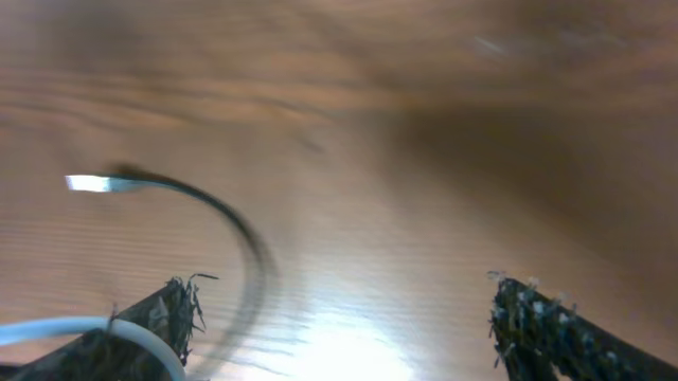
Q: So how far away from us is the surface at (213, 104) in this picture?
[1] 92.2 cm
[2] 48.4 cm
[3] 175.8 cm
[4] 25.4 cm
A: 4
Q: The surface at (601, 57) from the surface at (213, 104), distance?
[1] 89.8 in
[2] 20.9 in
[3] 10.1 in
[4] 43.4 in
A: 3
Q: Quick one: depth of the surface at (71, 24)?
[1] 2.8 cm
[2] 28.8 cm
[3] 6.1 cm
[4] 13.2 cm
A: 2
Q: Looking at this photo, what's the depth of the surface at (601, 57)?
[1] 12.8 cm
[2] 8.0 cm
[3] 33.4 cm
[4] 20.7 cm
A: 4
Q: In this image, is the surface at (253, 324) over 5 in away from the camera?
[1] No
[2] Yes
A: 2
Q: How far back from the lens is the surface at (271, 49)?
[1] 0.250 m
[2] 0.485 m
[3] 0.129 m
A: 1
